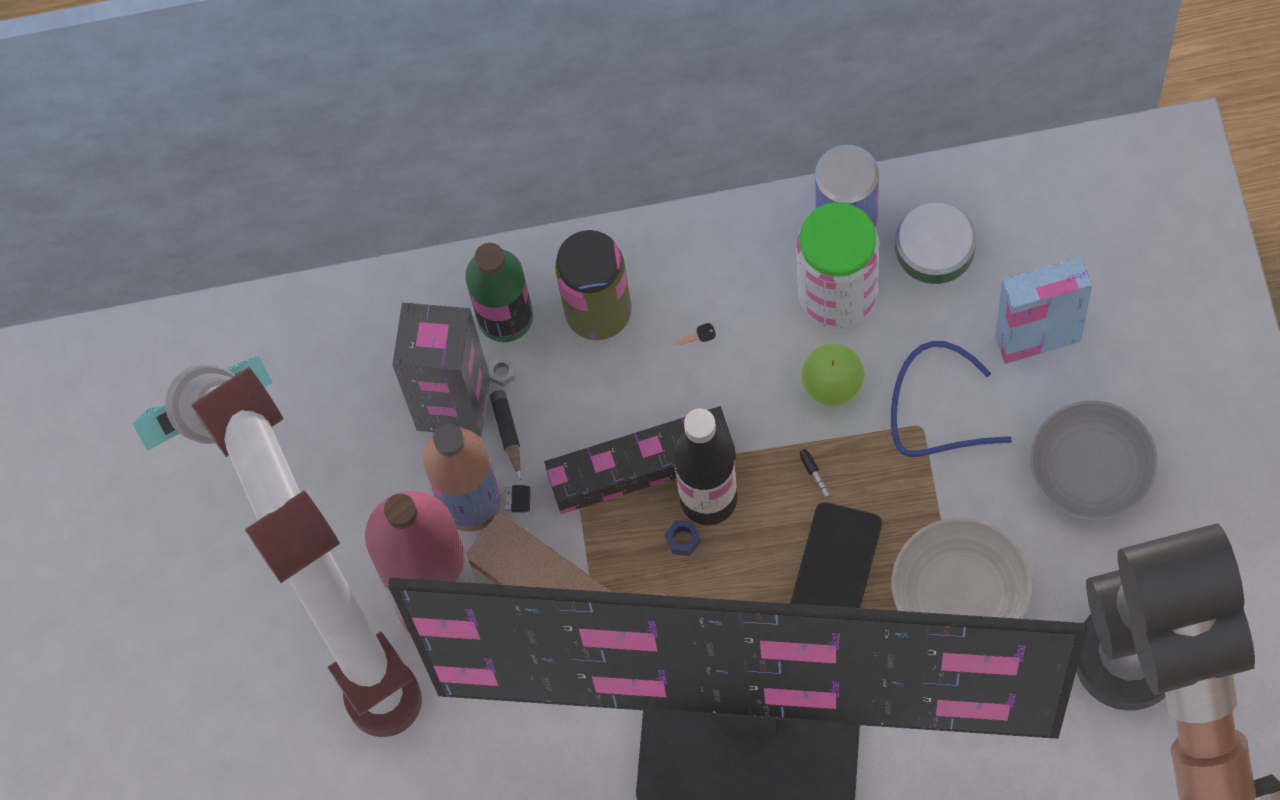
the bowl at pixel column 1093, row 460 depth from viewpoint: 330 cm
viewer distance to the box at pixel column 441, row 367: 317 cm
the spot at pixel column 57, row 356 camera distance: 341 cm
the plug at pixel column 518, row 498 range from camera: 331 cm
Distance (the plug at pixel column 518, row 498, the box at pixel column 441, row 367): 21 cm
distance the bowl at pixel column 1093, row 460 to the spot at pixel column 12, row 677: 114 cm
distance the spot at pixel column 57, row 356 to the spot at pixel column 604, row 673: 79 cm
